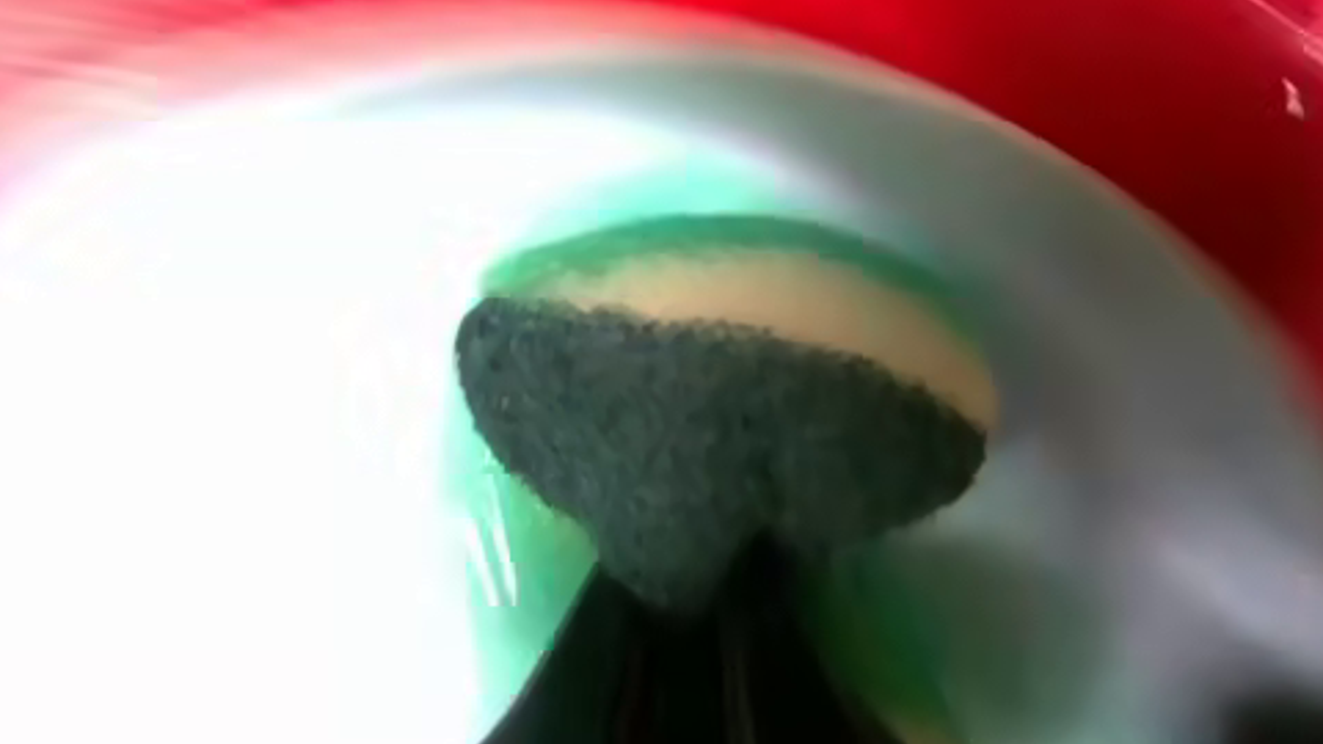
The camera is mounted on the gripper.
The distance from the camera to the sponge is 8.9 centimeters.
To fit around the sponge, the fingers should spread 4.8 centimeters.
